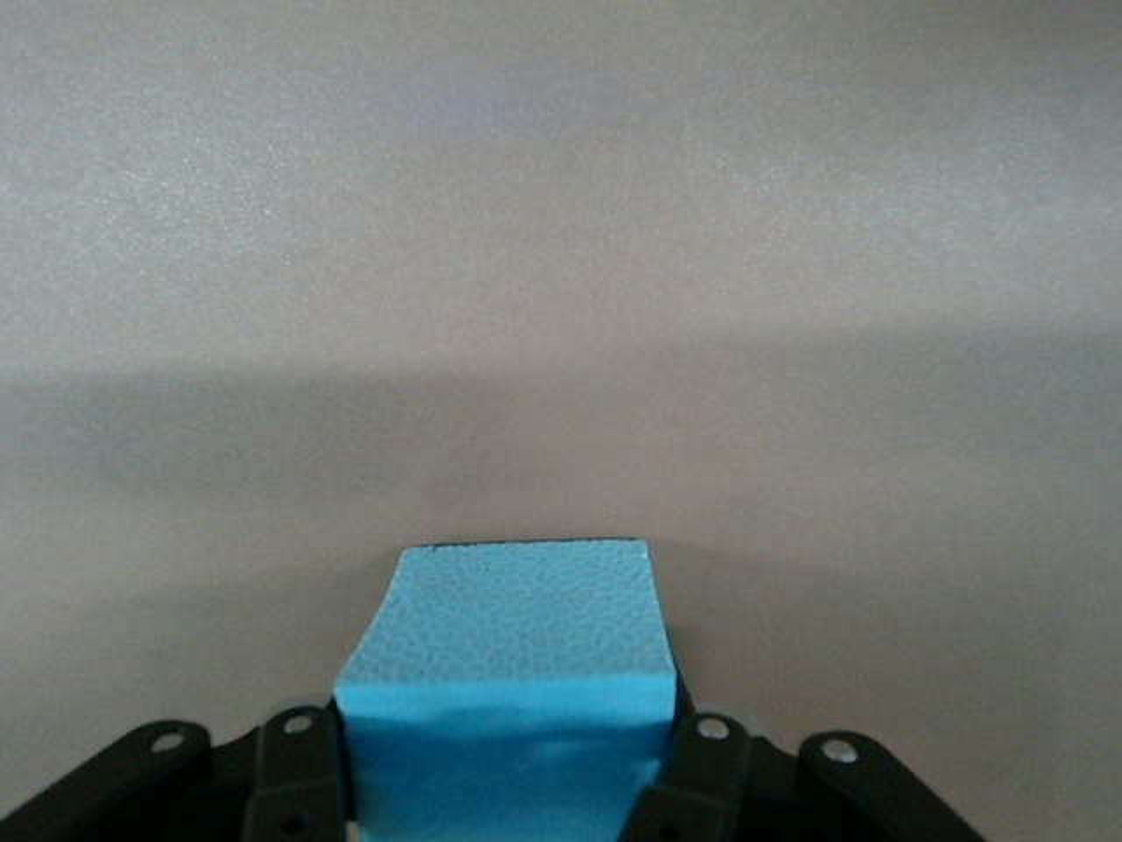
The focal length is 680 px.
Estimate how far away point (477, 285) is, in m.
0.156
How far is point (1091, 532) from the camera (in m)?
0.166
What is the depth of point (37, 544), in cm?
17.0
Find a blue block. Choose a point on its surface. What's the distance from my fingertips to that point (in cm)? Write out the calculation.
Where the fingertips would meet: at (523, 685), depth ≈ 16.4 cm
Blue block: at (504, 693), depth ≈ 11.0 cm
Forward = object depth − fingertip depth = 11.0 − 16.4 = -5.4 cm
Right of the fingertips ≈ 0.0 cm
Down from the fingertips ≈ -1.9 cm
Total distance = √(forward² + right² + down²) = √((-5.4)² + 0.0² + (-1.9)²) = 5.7 cm
